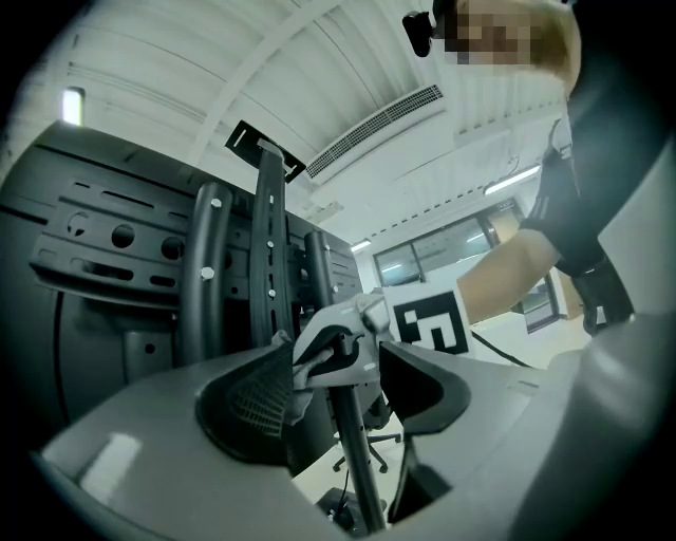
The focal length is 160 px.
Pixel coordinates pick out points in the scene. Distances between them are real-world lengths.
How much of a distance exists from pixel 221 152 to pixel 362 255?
364.4 centimetres

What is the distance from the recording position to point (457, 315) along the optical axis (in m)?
0.106

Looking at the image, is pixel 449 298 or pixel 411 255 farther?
pixel 411 255

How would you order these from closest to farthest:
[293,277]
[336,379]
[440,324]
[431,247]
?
1. [440,324]
2. [336,379]
3. [293,277]
4. [431,247]

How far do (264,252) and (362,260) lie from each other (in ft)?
13.124

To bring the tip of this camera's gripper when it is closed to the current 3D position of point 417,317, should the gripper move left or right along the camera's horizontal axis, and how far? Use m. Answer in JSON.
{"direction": "right", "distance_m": 0.059}

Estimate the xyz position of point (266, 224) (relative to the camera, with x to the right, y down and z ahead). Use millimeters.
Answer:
(-137, -82, 288)

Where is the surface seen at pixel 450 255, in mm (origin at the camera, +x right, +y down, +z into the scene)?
(2534, -266, 3141)

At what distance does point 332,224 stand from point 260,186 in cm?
271.2

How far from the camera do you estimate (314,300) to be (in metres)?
0.306

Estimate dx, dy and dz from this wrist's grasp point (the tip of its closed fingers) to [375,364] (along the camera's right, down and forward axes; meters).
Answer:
(0.032, 0.050, 0.042)

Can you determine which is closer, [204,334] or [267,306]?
[204,334]

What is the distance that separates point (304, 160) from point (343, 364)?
1.904 m

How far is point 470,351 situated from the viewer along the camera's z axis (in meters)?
0.094

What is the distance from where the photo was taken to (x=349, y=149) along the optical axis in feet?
3.996

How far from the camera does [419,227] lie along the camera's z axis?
3.359 meters

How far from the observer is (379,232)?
369.5cm

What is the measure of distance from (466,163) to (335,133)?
2.104 meters

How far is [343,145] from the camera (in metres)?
1.205

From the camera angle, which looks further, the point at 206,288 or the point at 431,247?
the point at 431,247

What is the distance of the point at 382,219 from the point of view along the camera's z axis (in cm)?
314.1

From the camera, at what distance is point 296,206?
1.951m

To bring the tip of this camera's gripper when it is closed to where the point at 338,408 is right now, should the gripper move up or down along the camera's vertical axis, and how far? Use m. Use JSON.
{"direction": "down", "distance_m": 0.203}

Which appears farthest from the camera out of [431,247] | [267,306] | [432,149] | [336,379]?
[431,247]

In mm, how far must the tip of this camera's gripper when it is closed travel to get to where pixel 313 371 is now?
95

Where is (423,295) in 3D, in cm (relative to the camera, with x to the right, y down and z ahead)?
(7.2, 2.4, 12.3)

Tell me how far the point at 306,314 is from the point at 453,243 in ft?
12.972
